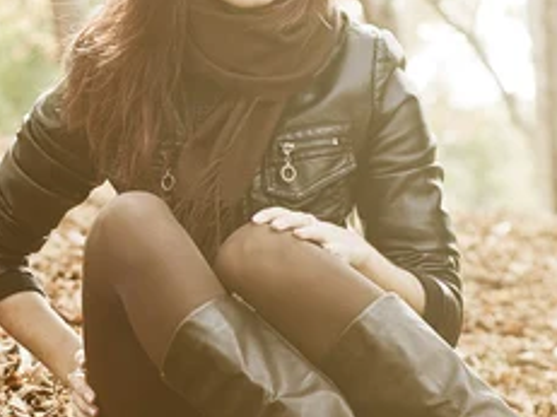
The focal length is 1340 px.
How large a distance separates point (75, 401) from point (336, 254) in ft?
2.35

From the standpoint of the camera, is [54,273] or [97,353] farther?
[54,273]

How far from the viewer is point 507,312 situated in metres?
6.00

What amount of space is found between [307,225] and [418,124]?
0.48m

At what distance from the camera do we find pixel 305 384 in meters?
2.69

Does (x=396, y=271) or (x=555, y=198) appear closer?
(x=396, y=271)

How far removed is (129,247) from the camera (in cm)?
273

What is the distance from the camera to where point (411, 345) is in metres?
2.70

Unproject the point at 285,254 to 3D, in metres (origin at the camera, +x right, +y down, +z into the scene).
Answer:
(0.01, 0.09, 2.71)

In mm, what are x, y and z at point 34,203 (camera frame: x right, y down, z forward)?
(-574, -12, 3170)

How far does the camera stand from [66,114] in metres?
3.06

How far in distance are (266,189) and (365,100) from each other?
0.30 meters

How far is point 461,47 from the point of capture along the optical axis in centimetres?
2391

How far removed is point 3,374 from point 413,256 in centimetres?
128

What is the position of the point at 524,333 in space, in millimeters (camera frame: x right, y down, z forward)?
(1037, 528, 5627)

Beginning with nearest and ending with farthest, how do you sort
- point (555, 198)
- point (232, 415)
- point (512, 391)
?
point (232, 415)
point (512, 391)
point (555, 198)

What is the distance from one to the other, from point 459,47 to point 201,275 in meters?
21.9

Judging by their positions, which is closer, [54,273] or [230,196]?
[230,196]

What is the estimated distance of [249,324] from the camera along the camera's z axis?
272 centimetres

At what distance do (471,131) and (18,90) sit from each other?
30.1 feet

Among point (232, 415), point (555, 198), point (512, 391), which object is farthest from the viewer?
point (555, 198)

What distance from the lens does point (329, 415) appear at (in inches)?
105

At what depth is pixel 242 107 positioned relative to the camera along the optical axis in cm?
299
